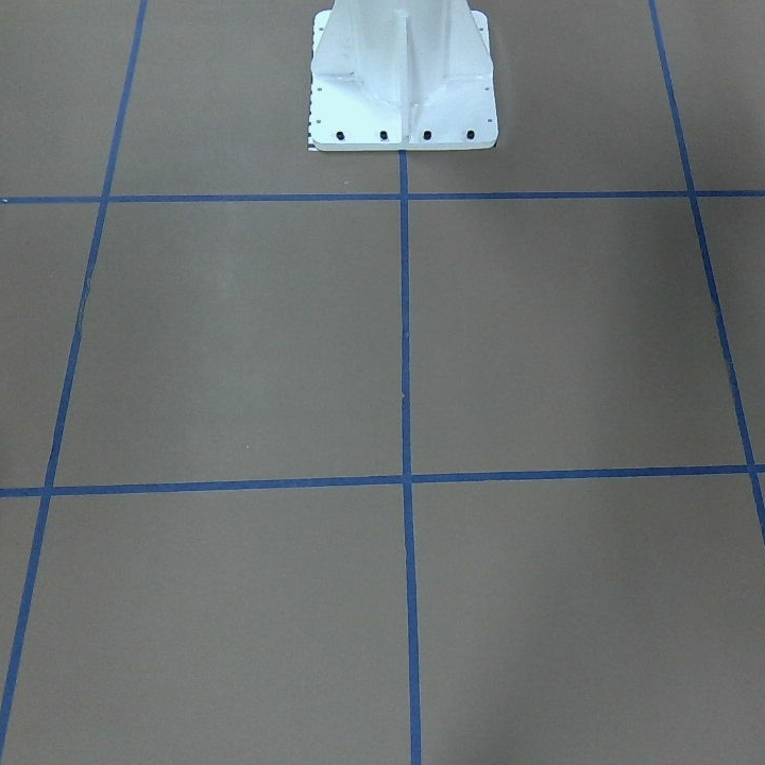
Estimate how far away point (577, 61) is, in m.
1.120
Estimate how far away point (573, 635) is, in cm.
77.2
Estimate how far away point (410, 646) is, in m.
0.757
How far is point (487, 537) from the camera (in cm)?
81.1
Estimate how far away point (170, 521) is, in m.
0.801
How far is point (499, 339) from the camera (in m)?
0.912
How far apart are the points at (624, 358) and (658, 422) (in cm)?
9.1
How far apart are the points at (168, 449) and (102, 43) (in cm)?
65.7
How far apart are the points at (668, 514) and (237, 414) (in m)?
0.509
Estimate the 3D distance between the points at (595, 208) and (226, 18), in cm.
63.8
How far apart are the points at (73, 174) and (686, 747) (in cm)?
101.2
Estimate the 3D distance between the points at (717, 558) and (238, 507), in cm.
53.3
